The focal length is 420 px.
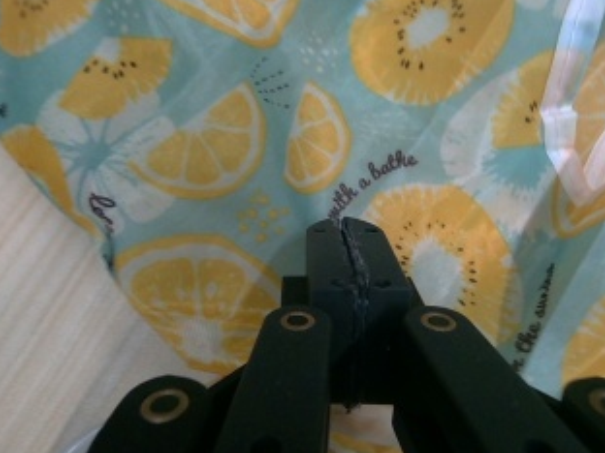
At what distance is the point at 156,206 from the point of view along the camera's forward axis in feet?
0.35

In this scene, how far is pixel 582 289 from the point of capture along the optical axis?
0.393 feet

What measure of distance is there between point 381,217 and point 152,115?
65 mm

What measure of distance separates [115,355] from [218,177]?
0.203 feet

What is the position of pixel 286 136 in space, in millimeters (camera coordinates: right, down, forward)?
(-4, -23, 109)

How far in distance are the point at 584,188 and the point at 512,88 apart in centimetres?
3.7

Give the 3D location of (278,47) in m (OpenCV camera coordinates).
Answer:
(-0.007, -0.055, 0.128)

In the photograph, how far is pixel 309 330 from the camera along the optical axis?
0.232 feet

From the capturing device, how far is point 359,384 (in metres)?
0.08

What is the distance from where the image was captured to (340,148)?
4.36 inches

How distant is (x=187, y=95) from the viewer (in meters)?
0.11

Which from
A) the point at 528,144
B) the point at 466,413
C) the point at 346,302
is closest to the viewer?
the point at 466,413

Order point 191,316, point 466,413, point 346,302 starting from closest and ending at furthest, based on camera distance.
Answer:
point 466,413, point 346,302, point 191,316

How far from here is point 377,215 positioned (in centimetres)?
11.1

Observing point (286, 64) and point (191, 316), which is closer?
point (191, 316)

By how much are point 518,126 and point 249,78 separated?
0.08 metres

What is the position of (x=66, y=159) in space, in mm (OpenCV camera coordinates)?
(-71, -20, 127)

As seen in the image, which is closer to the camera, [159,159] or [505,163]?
[159,159]

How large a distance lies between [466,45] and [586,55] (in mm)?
38

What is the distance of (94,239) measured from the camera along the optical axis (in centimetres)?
12.8

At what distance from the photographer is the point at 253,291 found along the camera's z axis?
0.350 feet

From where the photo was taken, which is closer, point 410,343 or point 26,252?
point 410,343

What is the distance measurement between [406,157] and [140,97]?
7.1 centimetres
